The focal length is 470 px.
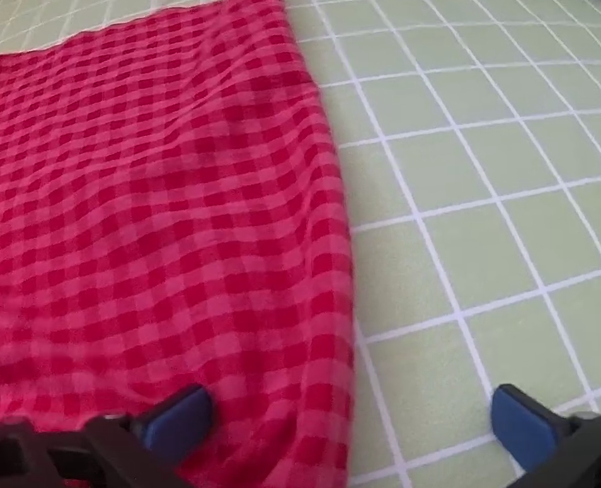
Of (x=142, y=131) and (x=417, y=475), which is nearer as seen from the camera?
(x=417, y=475)

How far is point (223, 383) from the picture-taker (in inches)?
5.71

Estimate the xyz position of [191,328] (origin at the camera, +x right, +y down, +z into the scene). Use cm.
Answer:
(-3.9, 2.9, 15.8)

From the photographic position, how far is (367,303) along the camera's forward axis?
6.26 inches

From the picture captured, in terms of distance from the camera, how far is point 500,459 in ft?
0.407

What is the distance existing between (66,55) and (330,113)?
0.639ft

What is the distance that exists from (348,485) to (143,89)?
21.8 centimetres

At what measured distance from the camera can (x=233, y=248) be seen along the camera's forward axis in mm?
173

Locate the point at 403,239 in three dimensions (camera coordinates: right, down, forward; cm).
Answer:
(3.9, -0.2, 17.2)

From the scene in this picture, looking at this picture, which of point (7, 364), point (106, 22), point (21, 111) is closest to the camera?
point (7, 364)

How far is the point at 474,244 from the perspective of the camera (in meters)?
0.168

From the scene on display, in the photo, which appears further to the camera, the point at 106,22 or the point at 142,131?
the point at 106,22

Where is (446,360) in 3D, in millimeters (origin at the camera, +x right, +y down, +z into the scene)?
(48, 38, 145)

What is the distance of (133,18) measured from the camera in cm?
29.6

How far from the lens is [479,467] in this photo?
0.124 m

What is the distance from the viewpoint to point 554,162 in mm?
189

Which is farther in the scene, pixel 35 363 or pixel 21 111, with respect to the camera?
pixel 21 111

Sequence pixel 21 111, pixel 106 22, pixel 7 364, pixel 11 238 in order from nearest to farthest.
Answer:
pixel 7 364, pixel 11 238, pixel 21 111, pixel 106 22

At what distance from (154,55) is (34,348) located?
0.186 meters

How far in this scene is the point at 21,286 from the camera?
0.175 metres

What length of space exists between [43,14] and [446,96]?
1.163 feet

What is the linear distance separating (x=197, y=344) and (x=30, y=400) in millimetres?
68

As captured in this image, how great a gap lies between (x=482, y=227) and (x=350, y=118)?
0.267ft
